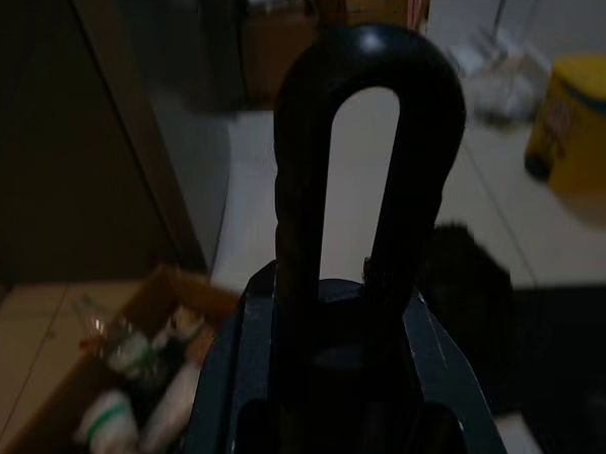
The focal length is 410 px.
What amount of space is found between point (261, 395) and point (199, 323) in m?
0.680

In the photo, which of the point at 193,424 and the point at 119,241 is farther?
the point at 119,241

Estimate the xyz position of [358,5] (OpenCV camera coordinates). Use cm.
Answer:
(16.7, -66.4, 120.0)

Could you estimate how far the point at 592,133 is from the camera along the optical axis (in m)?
0.856

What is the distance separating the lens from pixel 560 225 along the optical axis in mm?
911

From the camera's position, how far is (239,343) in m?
0.068

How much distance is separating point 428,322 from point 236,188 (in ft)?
3.244

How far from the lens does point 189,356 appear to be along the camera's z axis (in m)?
0.621

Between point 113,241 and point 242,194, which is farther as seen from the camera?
point 242,194

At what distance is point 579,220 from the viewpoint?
3.013 ft

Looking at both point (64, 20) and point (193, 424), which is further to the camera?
point (64, 20)

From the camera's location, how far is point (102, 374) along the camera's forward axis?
1.885 ft

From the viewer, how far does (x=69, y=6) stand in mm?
460

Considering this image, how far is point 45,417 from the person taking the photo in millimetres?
507

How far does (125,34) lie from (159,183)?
9.29 inches

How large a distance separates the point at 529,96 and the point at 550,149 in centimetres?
26.2

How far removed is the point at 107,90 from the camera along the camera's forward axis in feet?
1.758

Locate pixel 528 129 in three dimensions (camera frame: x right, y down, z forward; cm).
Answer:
(64.2, -27.9, 115.1)

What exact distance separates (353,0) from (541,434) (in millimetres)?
1161

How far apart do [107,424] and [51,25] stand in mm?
506

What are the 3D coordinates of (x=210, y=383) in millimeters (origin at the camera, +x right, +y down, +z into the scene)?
(-15, 25, 64)

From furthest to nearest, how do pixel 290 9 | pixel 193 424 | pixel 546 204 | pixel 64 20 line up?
pixel 290 9 > pixel 546 204 > pixel 64 20 > pixel 193 424

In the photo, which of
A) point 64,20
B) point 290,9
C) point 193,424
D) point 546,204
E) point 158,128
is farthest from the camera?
point 290,9
